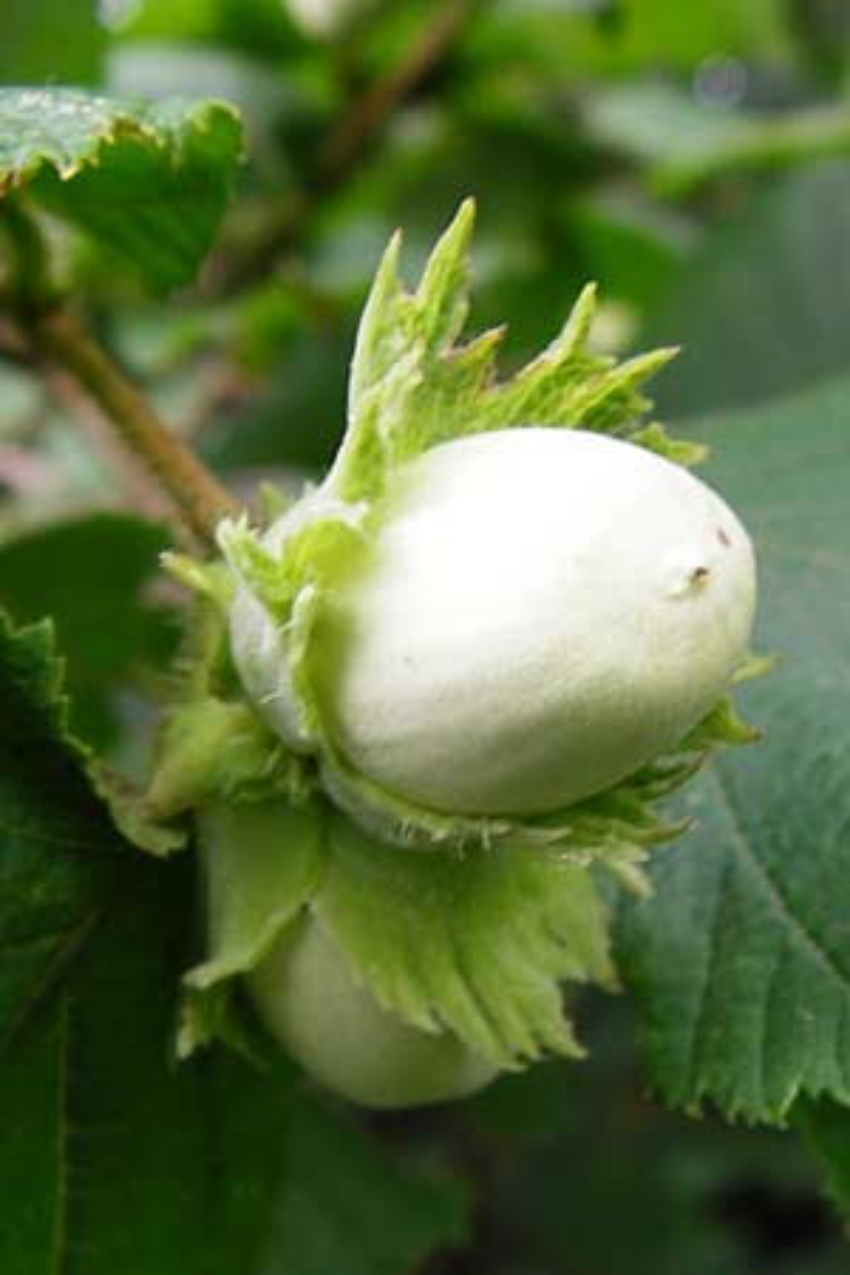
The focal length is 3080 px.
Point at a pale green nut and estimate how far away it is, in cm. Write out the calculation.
Pixel: (519, 621)
Edge pixels: (264, 712), (746, 542)
Span in pixels = √((746 − 264)² + (712 − 542)²) = 511 px
True span ≈ 1.9 cm
Depth = focal length × true span / span in pixels = 3080 × 1.9 / 511 = 11.5 cm
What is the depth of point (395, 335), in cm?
12.2
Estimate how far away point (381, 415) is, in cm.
11.9
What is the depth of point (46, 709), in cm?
12.4
